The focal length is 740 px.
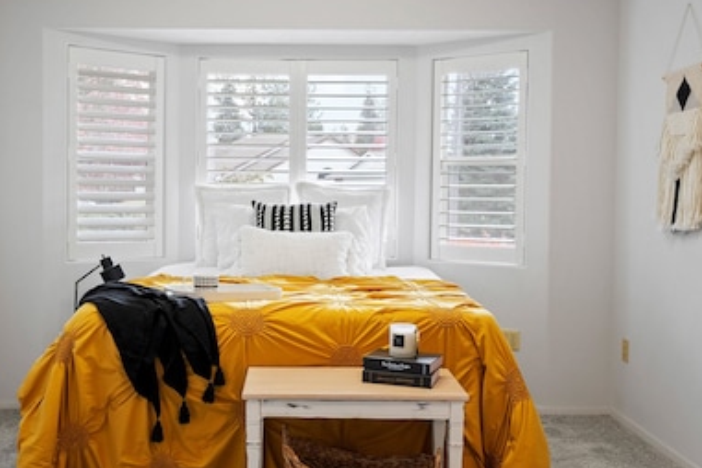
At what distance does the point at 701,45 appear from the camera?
3.28 metres

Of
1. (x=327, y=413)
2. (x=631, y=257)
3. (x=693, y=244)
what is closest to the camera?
(x=327, y=413)

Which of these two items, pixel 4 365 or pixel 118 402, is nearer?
pixel 118 402

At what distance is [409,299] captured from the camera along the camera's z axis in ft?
9.82

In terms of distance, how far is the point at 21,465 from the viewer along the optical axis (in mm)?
2445

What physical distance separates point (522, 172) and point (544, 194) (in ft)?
0.61

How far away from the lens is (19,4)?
391cm

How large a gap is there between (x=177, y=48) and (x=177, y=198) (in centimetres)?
90

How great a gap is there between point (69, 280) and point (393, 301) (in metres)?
2.07

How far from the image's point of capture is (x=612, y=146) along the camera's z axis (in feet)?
13.7

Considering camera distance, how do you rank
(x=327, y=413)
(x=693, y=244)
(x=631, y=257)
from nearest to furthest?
(x=327, y=413), (x=693, y=244), (x=631, y=257)

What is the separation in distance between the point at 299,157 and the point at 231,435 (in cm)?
223

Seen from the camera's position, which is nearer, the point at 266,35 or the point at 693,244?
the point at 693,244

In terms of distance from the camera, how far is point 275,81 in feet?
14.8

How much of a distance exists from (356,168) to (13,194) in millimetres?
1983

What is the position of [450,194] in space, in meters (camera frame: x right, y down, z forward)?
(0.58, -0.24, 4.49)

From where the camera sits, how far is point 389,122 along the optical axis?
458 centimetres

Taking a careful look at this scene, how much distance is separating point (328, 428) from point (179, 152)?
7.55 ft

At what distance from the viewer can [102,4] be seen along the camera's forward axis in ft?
13.0

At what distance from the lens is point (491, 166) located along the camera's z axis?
436 centimetres

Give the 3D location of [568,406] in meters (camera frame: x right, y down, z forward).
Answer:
(1.19, 0.95, 4.23)

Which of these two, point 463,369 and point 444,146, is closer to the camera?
point 463,369

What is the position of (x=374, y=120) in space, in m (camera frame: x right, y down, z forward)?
(0.14, -0.69, 4.57)
